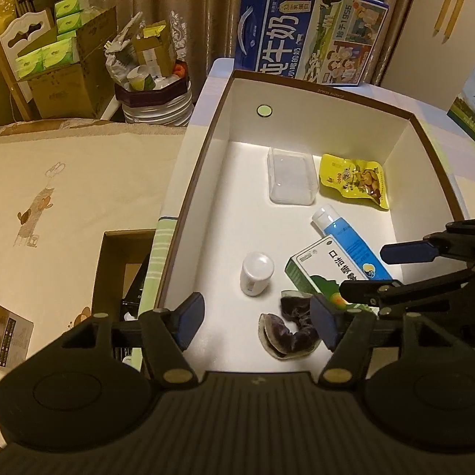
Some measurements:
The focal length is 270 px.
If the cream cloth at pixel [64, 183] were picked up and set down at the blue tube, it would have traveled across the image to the right.
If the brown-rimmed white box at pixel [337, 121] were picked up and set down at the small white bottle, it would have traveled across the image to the left.
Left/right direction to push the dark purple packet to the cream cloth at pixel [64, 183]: left.
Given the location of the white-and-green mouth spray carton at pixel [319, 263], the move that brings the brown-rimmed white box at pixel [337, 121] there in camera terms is 4.5 cm left, 17.5 cm down and 6.8 cm back.
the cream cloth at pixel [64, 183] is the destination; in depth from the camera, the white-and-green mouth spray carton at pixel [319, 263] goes farther
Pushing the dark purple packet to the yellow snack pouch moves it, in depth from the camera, farther
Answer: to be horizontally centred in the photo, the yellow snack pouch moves left.
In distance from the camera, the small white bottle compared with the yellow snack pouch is closer.
